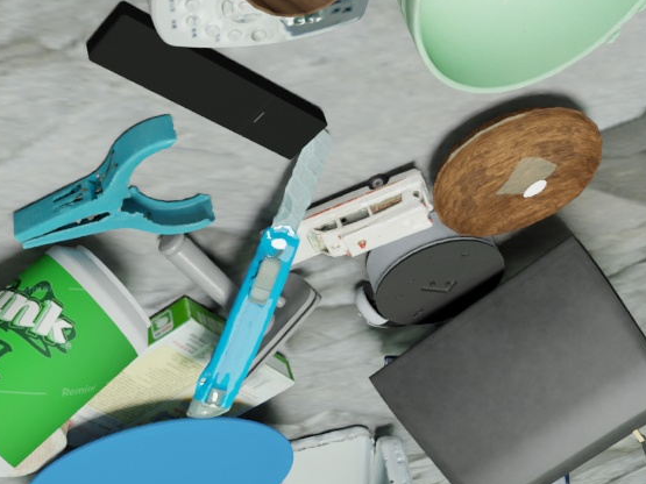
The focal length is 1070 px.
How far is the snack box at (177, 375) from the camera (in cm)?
82.1
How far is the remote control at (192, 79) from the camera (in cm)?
59.6
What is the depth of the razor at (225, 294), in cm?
71.9
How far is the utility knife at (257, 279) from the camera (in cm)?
68.6
